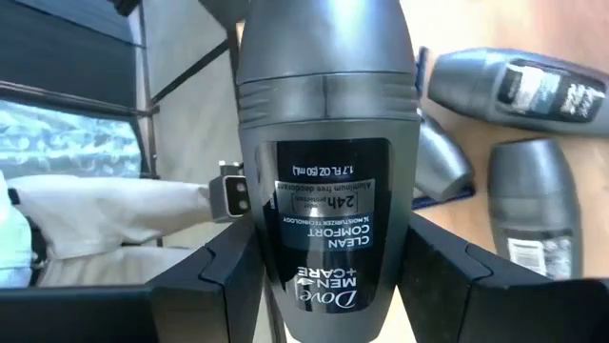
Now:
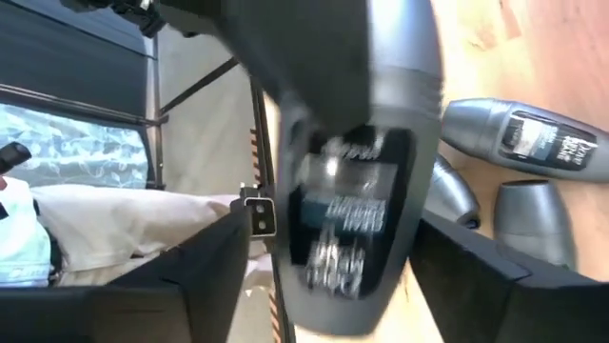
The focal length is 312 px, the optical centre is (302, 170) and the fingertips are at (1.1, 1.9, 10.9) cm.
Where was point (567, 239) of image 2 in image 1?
[570, 200]
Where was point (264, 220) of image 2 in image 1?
[245, 200]
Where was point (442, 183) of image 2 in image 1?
[433, 146]
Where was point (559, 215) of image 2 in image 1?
[561, 174]
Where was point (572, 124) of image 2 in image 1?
[577, 70]
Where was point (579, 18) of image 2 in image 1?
out of view
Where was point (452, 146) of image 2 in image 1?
[443, 105]
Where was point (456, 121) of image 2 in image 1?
[447, 77]
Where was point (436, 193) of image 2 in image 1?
[425, 159]
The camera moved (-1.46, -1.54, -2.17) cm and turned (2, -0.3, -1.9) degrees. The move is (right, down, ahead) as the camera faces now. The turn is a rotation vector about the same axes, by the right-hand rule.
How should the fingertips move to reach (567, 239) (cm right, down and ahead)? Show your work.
Same point in image 1: (570, 200)
Lens distortion: small
Corrected for the turn = (570, 200) rotated by (-2, 0.3, 1.9) degrees = (573, 220)
Disparity in y = 220 - 239 = -19 px
Pixels from centre = 220 - 170 = 50 px
Depth = (focal length * move down - pixels from centre * move ahead) / disparity = (312 * (-1.54) - 50 * (-2.17)) / (-19) = (-480.48 - (-108.5)) / (-19) = -371.98 / (-19) = 19.6 cm
Right of the camera ≈ 16.9 cm
Down from the camera ≈ 4.4 cm
Offset = (right, down, depth) - fingertips = (16.9, 4.4, 19.6) - (1.1, 1.9, 10.9) = (15.8, 2.5, 8.7) cm
Is that point where the fingertips would close? no
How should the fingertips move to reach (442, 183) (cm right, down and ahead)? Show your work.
Same point in image 1: (433, 146)
Lens distortion: small
Corrected for the turn = (433, 146) rotated by (-2, 0.3, 1.9) degrees = (435, 161)
Disparity in y = 161 - 183 = -22 px
Pixels from centre = 161 - 170 = -9 px
Depth = (focal length * move down - pixels from centre * move ahead) / disparity = (312 * (-1.54) - (-9) * (-2.17)) / (-22) = (-480.48 - 19.53) / (-22) = -500.01 / (-22) = 22.7 cm
Right of the camera = (x - centre x) * depth / focal length = (442 - 302) * 22.7 / 312 = 10.2 cm
Down from the camera = (y - centre y) * depth / focal length = (183 - 170) * 22.7 / 312 = 0.9 cm
Offset = (right, down, depth) - fingertips = (10.2, 0.9, 22.7) - (1.1, 1.9, 10.9) = (9.1, -1.0, 11.8) cm
Is that point where the fingertips would close? no
